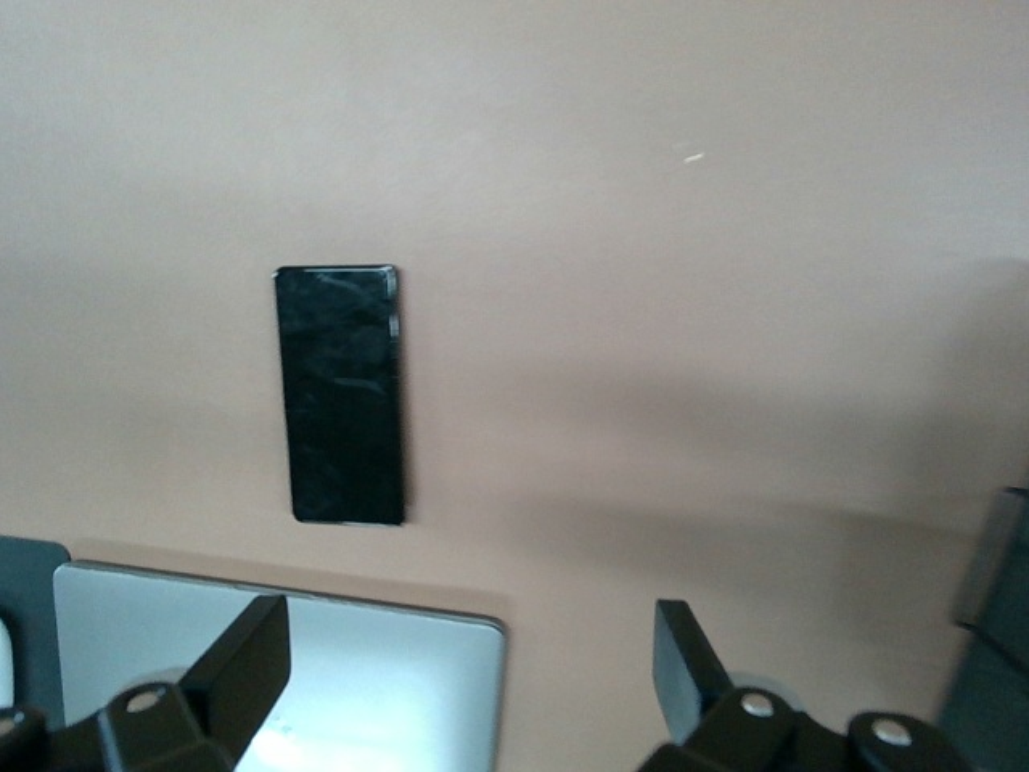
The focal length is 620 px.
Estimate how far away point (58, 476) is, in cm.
41.3
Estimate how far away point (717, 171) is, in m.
0.335
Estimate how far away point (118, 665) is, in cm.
43.6
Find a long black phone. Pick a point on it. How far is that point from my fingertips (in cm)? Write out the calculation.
Where the fingertips would meet: pixel (477, 615), depth ≈ 16.4 cm
Long black phone: pixel (338, 309), depth ≈ 36.7 cm
Ahead = object depth − fingertip depth = 36.7 − 16.4 = 20.3 cm
Right of the fingertips ≈ -9.5 cm
Down from the fingertips ≈ -10.6 cm
Total distance = √(ahead² + right² + down²) = √(20.3² + (-9.5)² + (-10.6)²) = 24.8 cm
